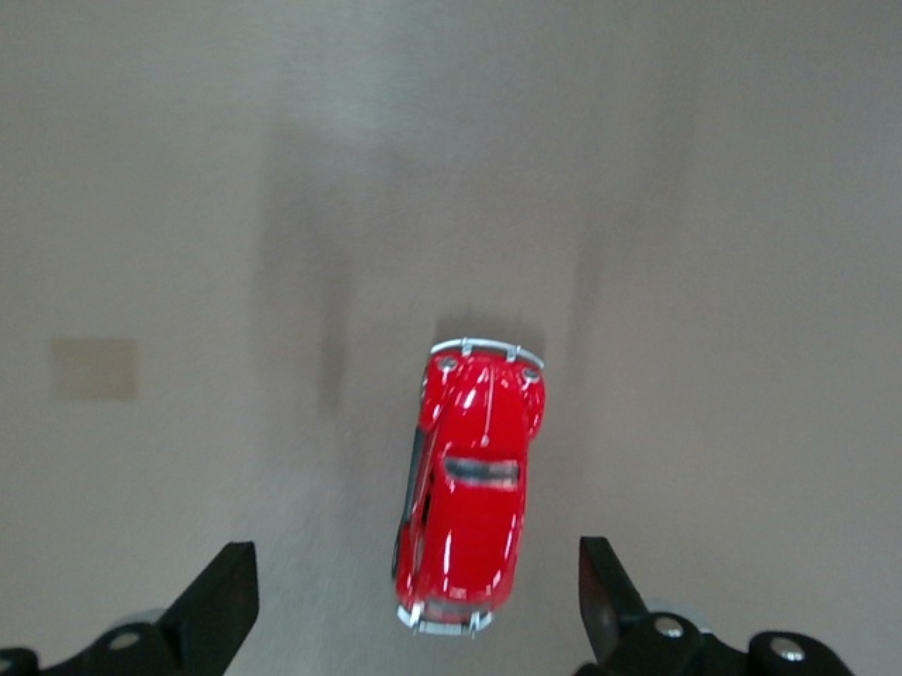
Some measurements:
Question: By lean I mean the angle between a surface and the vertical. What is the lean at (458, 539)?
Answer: 88°

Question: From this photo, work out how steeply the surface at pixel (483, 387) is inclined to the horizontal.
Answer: 24°

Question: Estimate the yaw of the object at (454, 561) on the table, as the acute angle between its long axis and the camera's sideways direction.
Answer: 80°

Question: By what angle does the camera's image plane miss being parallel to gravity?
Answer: 81°

